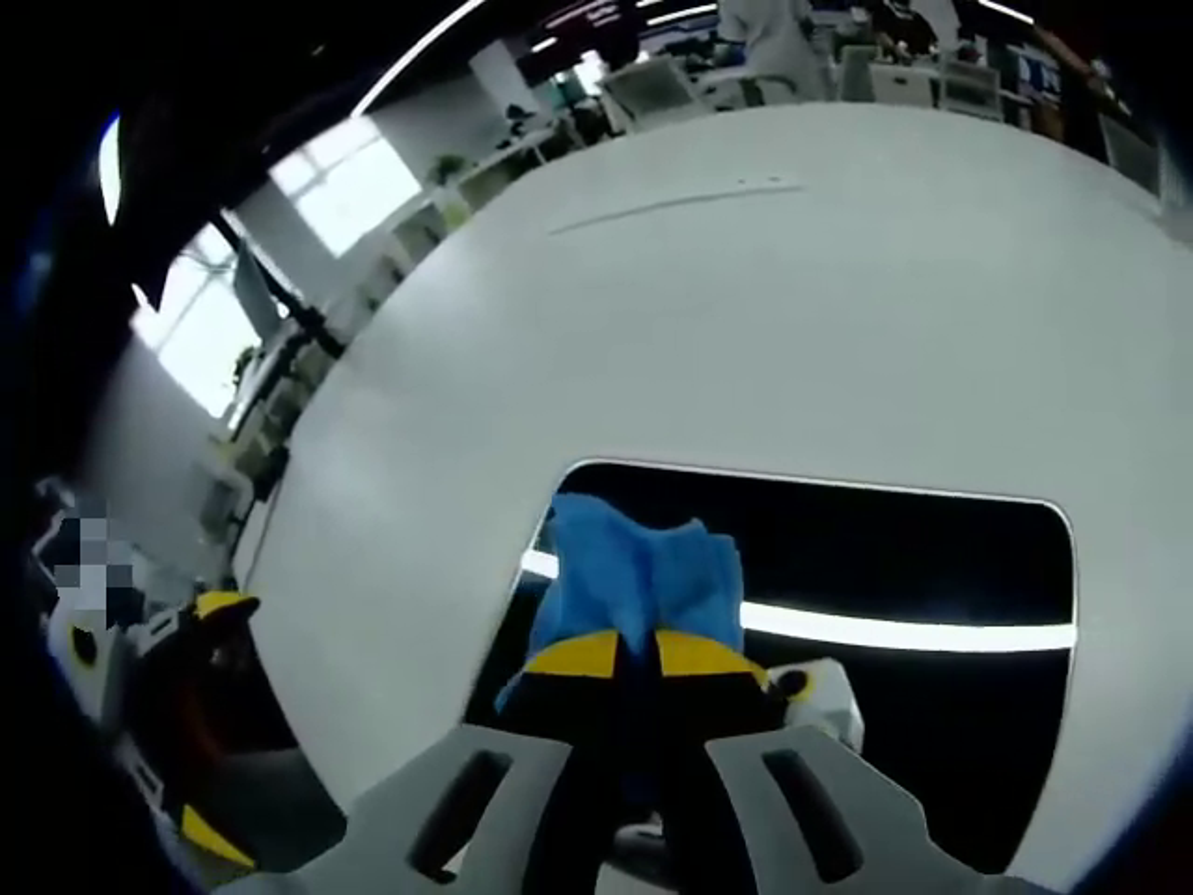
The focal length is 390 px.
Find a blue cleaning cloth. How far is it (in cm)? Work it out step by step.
Position in the image: (636, 578)
Edge pixels: (558, 576), (741, 573)
Size in the image = √((741 - 558)² + (576 - 573)²) = 183 px
True size ≈ 5.9 cm
Depth = focal length · true size / size in the image = 390 · 5.9 / 183 = 12.6 cm
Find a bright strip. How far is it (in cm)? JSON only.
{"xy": [772, 619], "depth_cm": 11.7}
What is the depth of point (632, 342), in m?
0.23
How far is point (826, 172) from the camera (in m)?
0.28
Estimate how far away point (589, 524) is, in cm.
13.1
